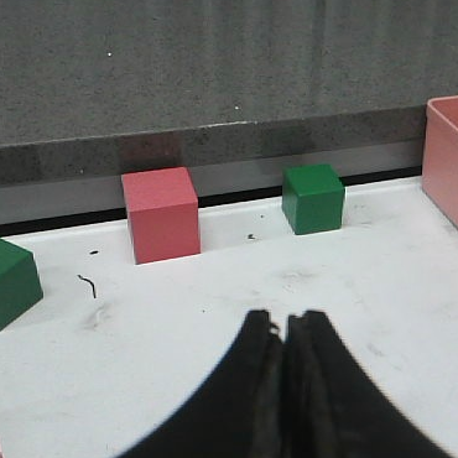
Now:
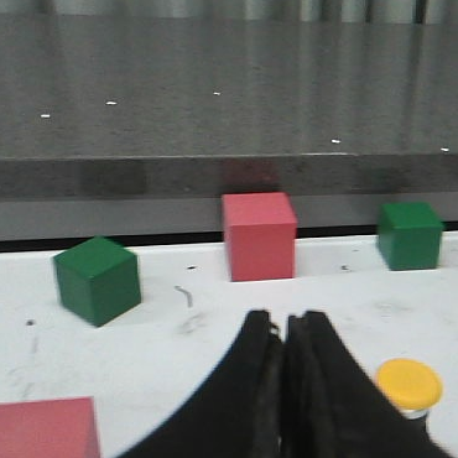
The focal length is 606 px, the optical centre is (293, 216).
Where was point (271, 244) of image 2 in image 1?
[175, 223]
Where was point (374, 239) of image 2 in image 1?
[279, 202]
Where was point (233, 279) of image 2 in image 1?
[138, 261]
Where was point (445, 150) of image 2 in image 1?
[346, 110]
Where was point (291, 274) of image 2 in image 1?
[197, 249]
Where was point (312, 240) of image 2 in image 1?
[217, 209]
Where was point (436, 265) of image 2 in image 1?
[339, 225]
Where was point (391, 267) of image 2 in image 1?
[296, 232]
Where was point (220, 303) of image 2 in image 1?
[126, 290]
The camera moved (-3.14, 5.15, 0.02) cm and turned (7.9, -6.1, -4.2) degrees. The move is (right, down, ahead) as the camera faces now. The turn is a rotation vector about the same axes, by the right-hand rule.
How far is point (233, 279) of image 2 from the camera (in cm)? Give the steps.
Same point in image 1: (138, 261)
Lens distortion: small
Without the rotation = (138, 261) rotated by (-7.9, 6.1, 4.2) degrees = (197, 335)
Parallax in y = 335 - 279 = 56 px
Pixels from centre = 335 - 216 = 119 px
Depth = (focal length * move down - pixels from centre * move ahead) / parallax = (606 * 5.15 - 119 * 0.02) / 56 = (3120.9 - 2.38) / 56 = 3118.52 / 56 = 55.7 cm
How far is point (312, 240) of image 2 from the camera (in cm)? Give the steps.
Same point in image 1: (217, 209)
Lens distortion: small
Without the rotation = (217, 209) rotated by (-7.9, 6.1, 4.2) degrees = (279, 289)
Parallax in y = 289 - 240 = 49 px
Pixels from centre = 289 - 216 = 73 px
Depth = (focal length * move down - pixels from centre * move ahead) / parallax = (606 * 5.15 - 73 * 0.02) / 49 = (3120.9 - 1.46) / 49 = 3119.44 / 49 = 63.7 cm
